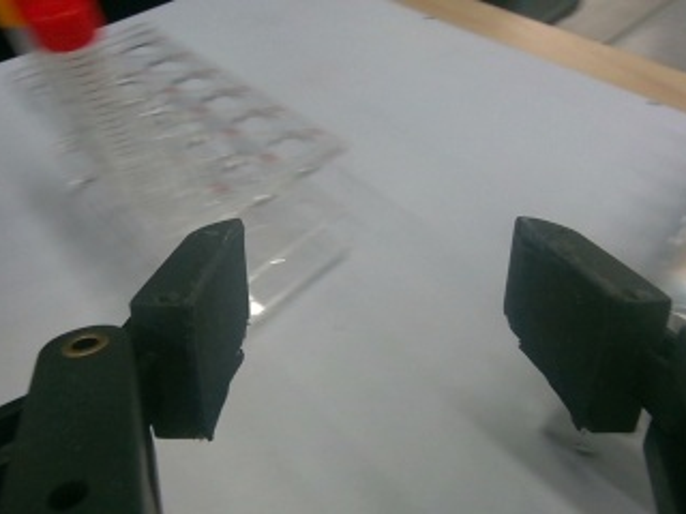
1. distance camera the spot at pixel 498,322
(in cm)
around 21.7 cm
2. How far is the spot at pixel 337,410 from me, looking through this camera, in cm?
around 19.2 cm
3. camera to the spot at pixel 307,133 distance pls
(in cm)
around 31.0 cm
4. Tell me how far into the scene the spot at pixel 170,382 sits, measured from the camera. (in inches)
around 2.9 in
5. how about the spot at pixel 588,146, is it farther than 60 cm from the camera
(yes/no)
no
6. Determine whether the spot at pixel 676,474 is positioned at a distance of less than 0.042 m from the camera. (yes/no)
no
